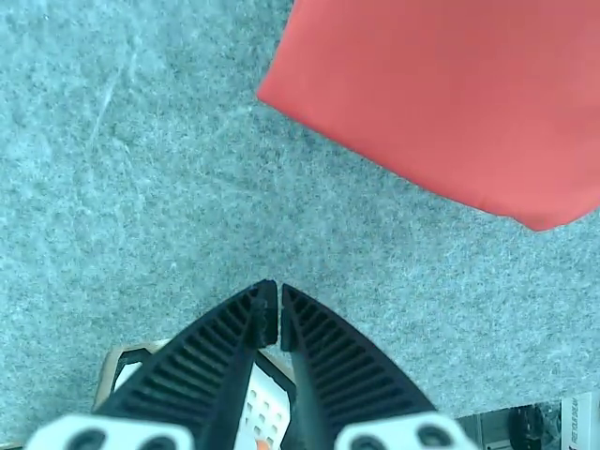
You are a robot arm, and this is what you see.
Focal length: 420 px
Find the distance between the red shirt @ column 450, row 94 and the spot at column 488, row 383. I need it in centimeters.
roughly 19.0 centimeters
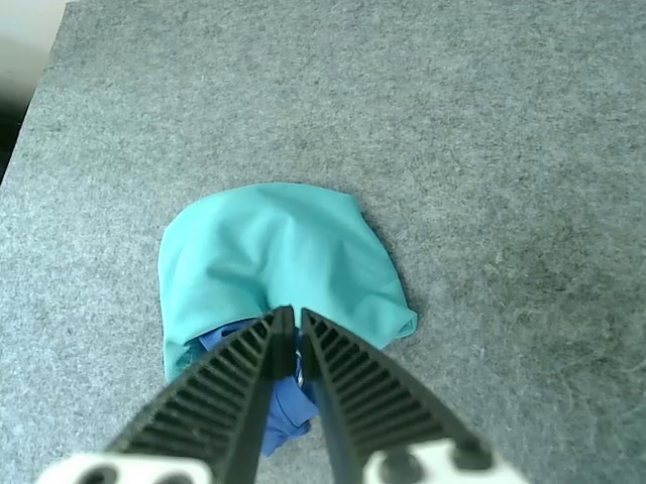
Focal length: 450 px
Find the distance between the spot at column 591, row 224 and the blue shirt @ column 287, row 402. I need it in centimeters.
roughly 24.1 centimeters
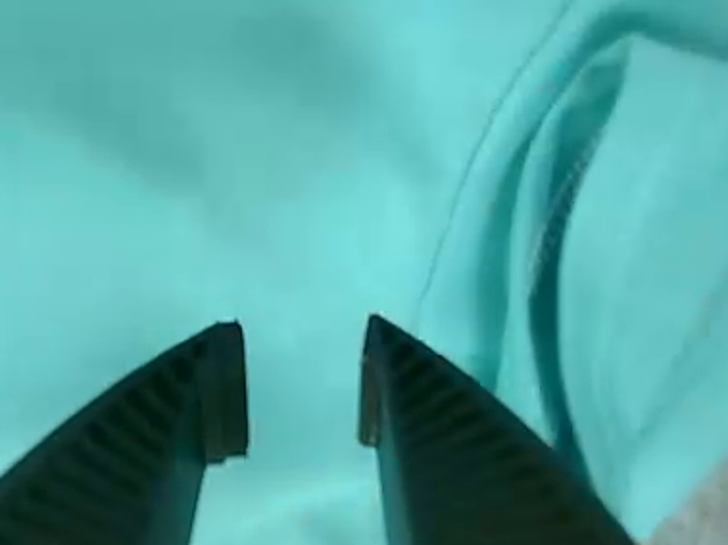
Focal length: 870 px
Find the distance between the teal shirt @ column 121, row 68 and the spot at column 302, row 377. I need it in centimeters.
roughly 7.2 centimeters
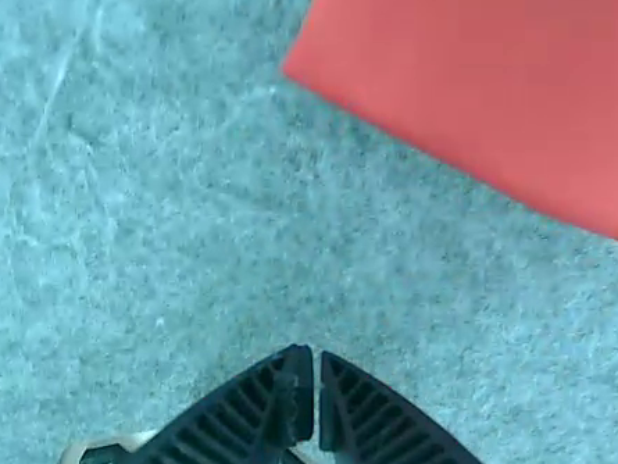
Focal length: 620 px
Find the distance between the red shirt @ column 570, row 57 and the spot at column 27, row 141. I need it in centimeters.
roughly 17.3 centimeters
